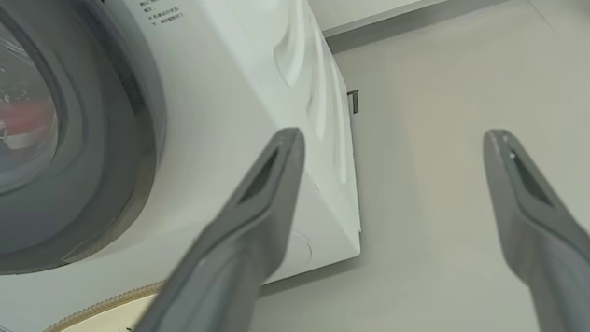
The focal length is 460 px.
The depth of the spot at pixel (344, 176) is 0.655 m.
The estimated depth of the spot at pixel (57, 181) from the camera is 0.500 m.
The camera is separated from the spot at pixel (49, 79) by 0.415 m.
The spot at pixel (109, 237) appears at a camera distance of 0.521 m.
